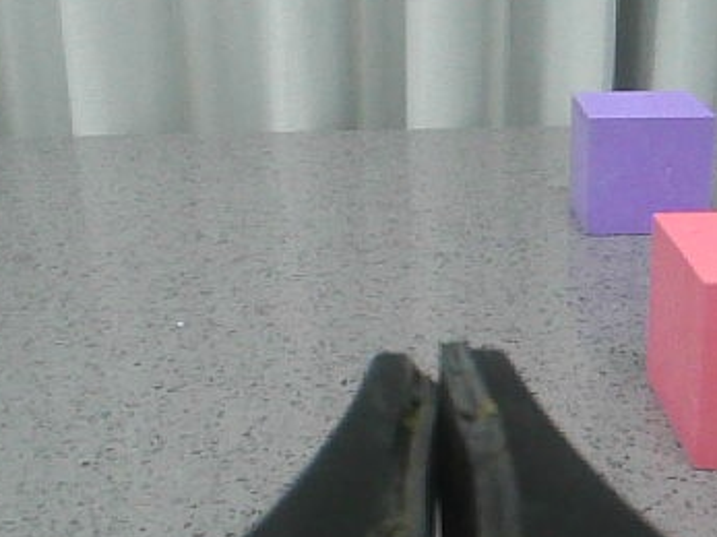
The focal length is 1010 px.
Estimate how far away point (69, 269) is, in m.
0.464
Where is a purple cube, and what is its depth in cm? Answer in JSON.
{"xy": [641, 145], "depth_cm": 48.4}
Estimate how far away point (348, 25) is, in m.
0.711
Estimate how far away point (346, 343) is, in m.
0.386
